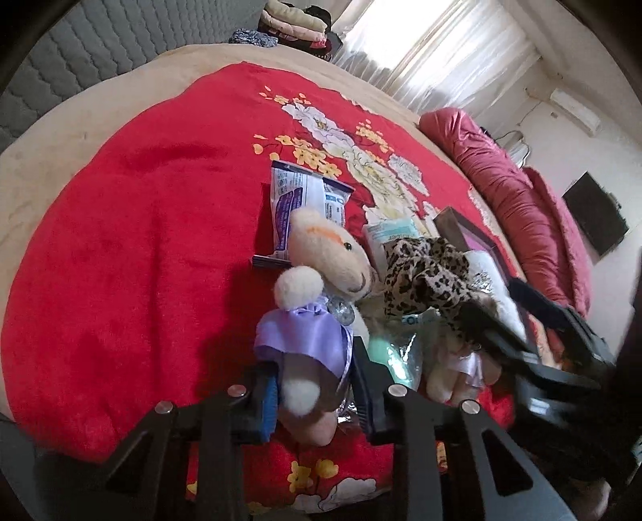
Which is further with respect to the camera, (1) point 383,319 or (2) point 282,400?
(1) point 383,319

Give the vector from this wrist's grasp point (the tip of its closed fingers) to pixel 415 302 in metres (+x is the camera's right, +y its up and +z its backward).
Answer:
(0.059, 0.021, -0.012)

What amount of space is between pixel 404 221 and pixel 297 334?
170 mm

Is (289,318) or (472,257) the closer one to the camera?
(289,318)

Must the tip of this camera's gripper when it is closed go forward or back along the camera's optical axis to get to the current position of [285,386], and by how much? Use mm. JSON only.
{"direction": "back", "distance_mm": 41}

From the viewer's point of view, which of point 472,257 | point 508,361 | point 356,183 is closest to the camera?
point 508,361

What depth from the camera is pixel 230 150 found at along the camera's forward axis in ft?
0.690

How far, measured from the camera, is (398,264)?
0.518 ft

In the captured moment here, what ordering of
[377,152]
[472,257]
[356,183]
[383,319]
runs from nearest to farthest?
[383,319] → [472,257] → [356,183] → [377,152]

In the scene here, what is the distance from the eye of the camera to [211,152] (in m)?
0.199

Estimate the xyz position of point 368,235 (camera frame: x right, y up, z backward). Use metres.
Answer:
(0.045, 0.040, -0.217)

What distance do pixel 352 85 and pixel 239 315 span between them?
1.201m

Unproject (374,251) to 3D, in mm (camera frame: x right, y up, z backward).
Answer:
(48, 24, -208)

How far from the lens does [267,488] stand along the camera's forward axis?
4.12 inches

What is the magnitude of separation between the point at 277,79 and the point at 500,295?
57.8cm

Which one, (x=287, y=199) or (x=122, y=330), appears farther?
(x=287, y=199)

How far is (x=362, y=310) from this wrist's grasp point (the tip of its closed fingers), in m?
0.043

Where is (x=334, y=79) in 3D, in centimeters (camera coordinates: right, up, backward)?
(6.6, 83.6, -77.1)

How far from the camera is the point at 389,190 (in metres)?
0.348

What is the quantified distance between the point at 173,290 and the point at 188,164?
12.8 centimetres

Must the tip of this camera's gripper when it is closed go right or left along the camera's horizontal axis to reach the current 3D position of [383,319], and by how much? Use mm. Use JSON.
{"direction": "right", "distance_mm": 43}

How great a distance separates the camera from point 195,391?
0.352 feet

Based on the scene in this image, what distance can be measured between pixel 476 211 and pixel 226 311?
0.758m

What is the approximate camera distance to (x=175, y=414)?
6.1 centimetres

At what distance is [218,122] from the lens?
225 mm

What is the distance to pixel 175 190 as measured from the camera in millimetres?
159

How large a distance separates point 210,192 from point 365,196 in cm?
18.9
